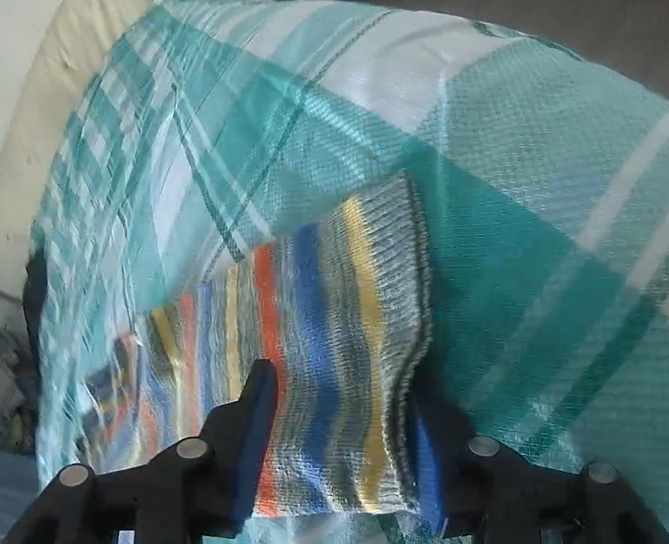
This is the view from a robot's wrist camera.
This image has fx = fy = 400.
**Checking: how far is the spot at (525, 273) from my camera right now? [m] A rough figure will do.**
0.09

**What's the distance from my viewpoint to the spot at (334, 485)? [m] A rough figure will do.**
0.11

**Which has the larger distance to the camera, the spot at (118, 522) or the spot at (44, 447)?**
spot at (44, 447)

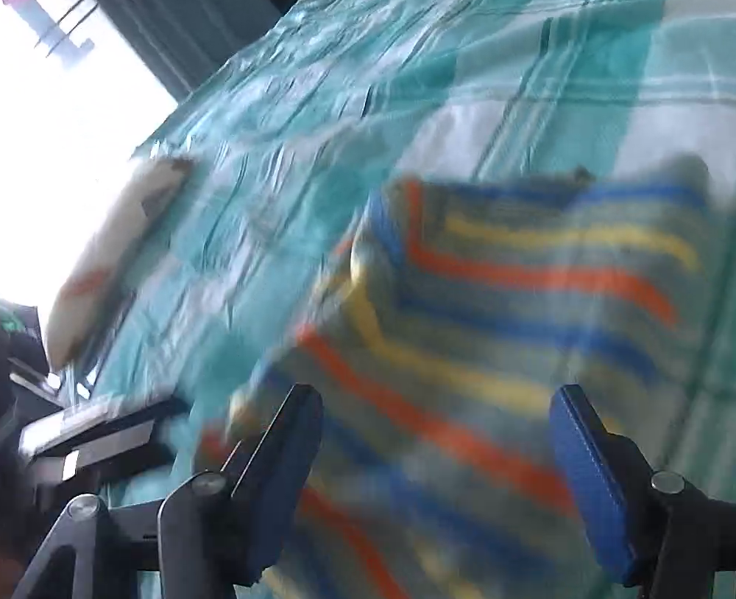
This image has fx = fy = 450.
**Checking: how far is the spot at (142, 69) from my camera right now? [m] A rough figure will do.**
1.70

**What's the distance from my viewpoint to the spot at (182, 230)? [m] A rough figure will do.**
0.54

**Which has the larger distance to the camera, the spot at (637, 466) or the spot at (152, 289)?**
spot at (152, 289)

